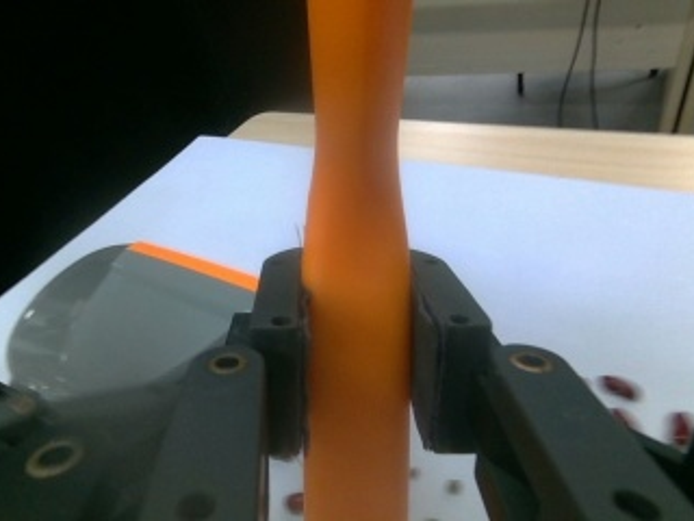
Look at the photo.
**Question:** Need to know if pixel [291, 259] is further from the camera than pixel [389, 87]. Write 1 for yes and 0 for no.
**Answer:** 1

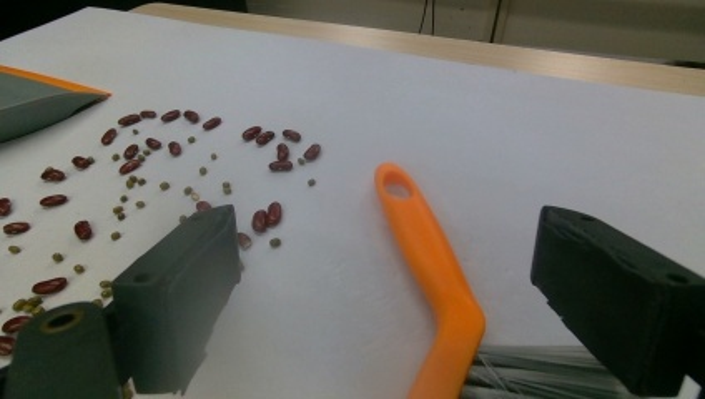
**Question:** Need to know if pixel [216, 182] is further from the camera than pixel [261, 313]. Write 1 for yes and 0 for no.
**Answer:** 1

